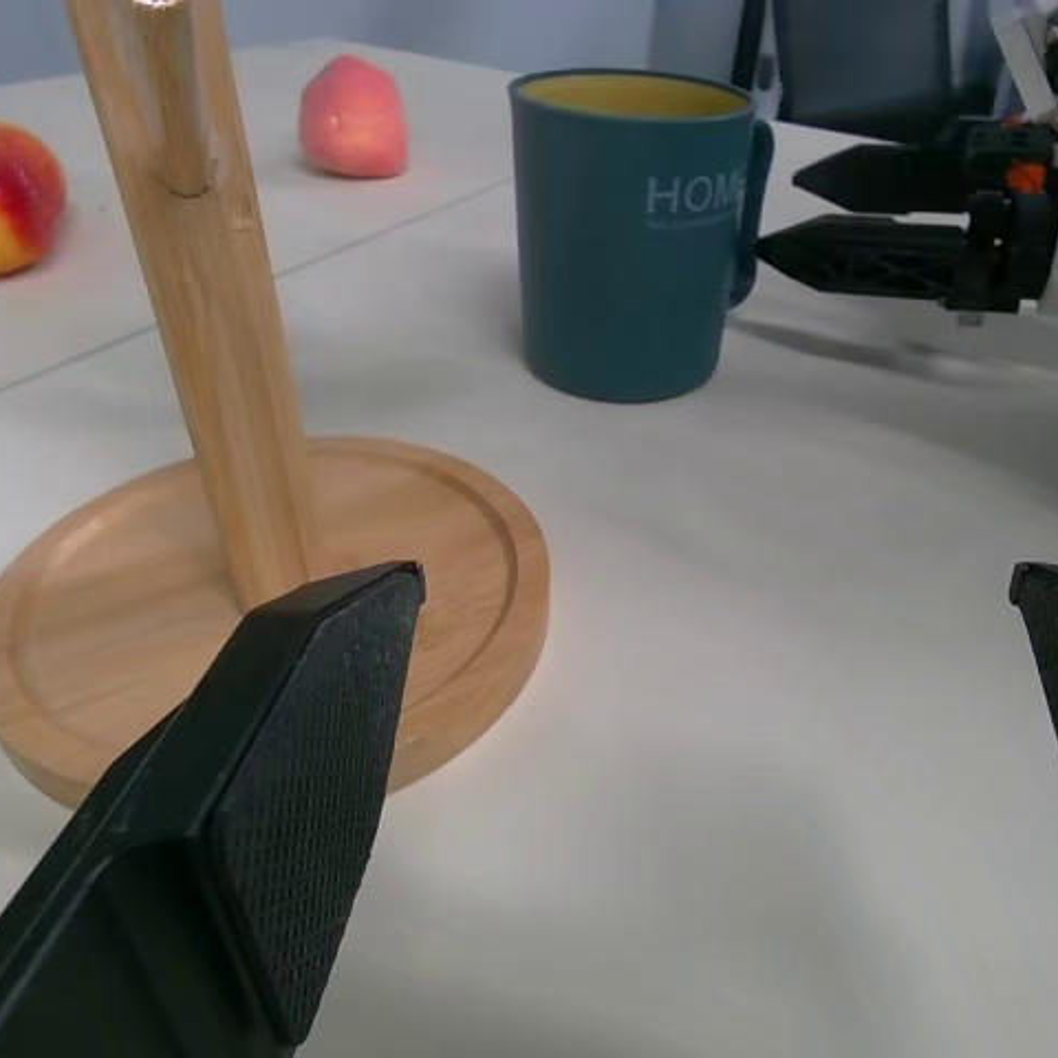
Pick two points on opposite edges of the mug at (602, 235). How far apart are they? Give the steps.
Real size ≈ 8.4 cm
Opposite edges: (519, 235), (754, 235)
Size in pixels = 754 − 519 = 235 px
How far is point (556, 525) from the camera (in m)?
0.260
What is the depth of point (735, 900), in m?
0.168
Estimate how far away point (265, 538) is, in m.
0.196
